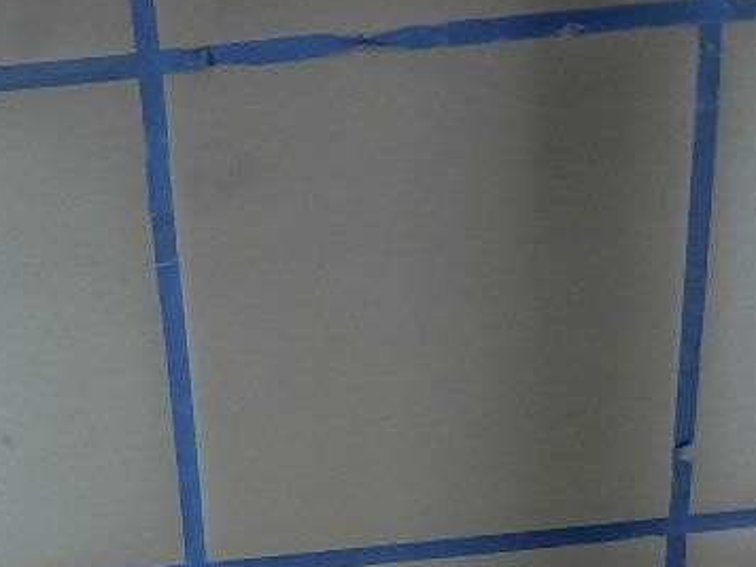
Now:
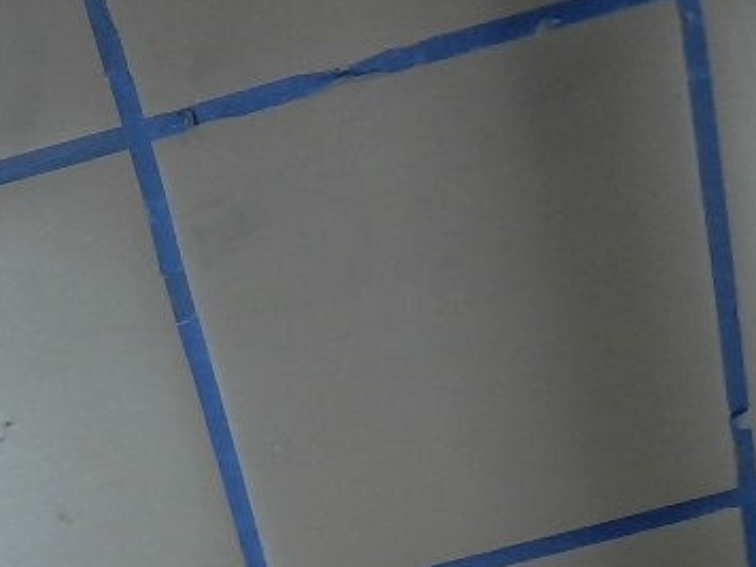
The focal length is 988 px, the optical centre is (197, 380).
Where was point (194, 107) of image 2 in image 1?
[211, 47]
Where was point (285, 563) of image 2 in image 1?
[221, 523]
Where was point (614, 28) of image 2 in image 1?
[634, 46]
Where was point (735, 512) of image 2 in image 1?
[662, 541]
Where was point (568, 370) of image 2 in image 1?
[529, 376]
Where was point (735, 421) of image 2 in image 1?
[678, 452]
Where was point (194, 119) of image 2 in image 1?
[209, 60]
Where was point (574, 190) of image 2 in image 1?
[567, 199]
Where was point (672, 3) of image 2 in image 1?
[694, 30]
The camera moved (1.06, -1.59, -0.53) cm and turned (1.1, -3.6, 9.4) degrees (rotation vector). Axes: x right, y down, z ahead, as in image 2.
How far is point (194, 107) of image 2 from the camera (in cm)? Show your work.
Match in image 1: (211, 47)
Lens distortion: small
Corrected for the turn = (211, 47) rotated by (-1.1, 3.6, -9.4) degrees = (220, 65)
Disparity in y = 65 - 107 = -42 px
Pixels from centre = 65 - 380 = -315 px
Depth = (focal length * move down - pixels from centre * move ahead) / disparity = (988 * (-1.59) - (-315) * (-0.53)) / (-42) = (-1570.92 - 166.95) / (-42) = -1737.87 / (-42) = 41.4 cm
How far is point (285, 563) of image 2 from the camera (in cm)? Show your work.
Match in image 1: (221, 523)
Lens distortion: small
Corrected for the turn = (221, 523) rotated by (-1.1, 3.6, -9.4) degrees = (308, 532)
Disparity in y = 532 - 563 = -31 px
Pixels from centre = 532 - 380 = 152 px
Depth = (focal length * move down - pixels from centre * move ahead) / disparity = (988 * (-1.59) - 152 * (-0.53)) / (-31) = (-1570.92 - (-80.56)) / (-31) = -1490.36 / (-31) = 48.1 cm
